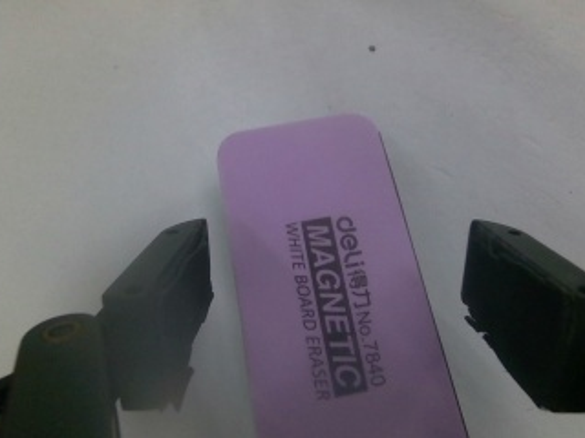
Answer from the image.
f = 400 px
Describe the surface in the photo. A plain whitish surface
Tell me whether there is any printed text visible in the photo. Yes, there is printed text visible.
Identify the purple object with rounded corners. It is a magnetic whiteboard eraser.
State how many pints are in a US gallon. 8 pints
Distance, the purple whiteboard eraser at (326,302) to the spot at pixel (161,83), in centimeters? about 12.2 centimetres
